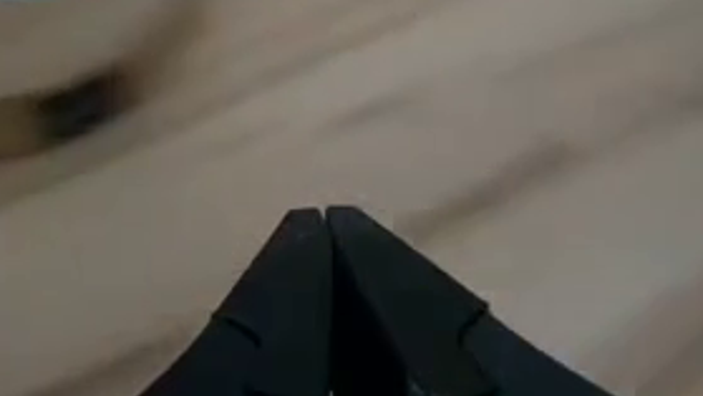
Estimate depth: the spot at pixel (502,155). Answer: roughly 10.3 in
Range to the spot at pixel (137,170)? Answer: roughly 9.3 in
What distance separates the spot at pixel (457,369) from the camera? Answer: roughly 2.7 in
Find the distance between the spot at pixel (679,76) and the camera. Answer: roughly 11.2 in
depth from camera for the spot at pixel (480,243) Answer: roughly 9.8 in
Tell me which of the spot at pixel (192,258) and the spot at pixel (429,356) sits nearer to the lens. Answer: the spot at pixel (429,356)
